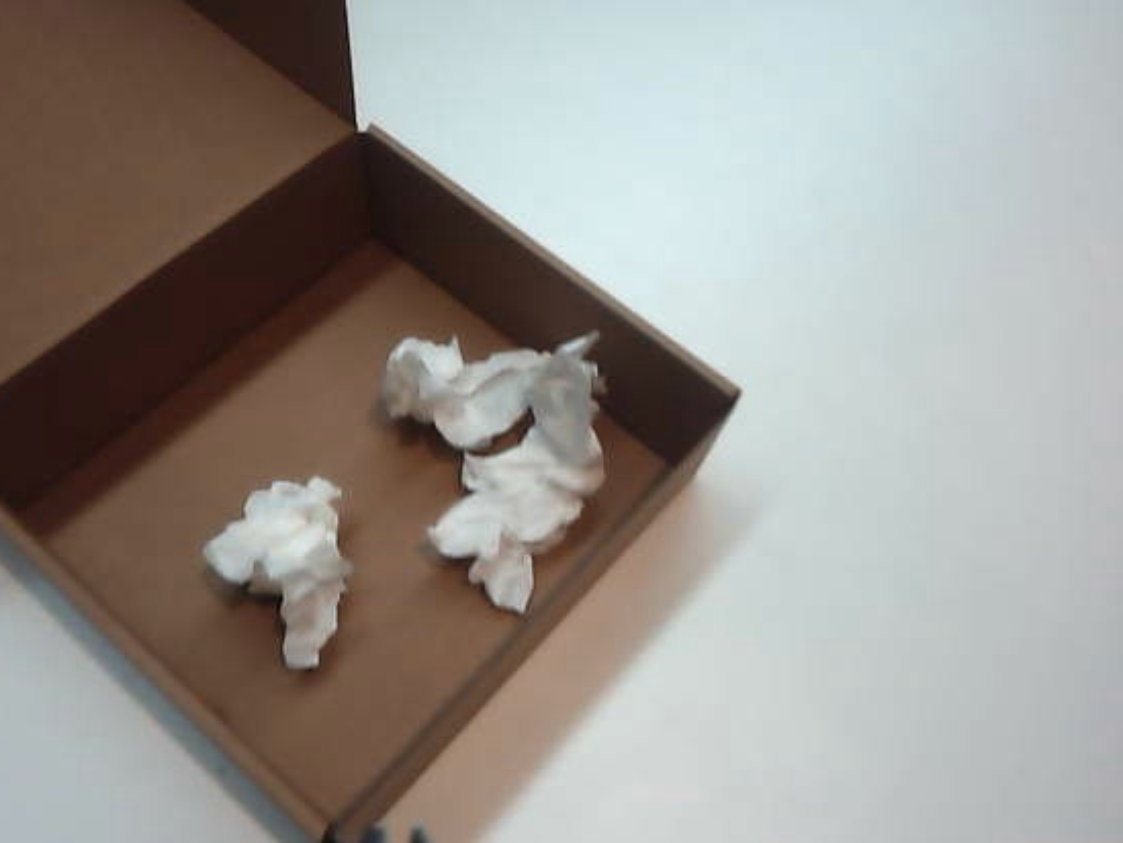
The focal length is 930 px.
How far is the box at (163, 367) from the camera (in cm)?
34.4
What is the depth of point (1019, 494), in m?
0.383
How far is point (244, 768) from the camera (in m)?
0.262
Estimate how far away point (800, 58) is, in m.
0.485
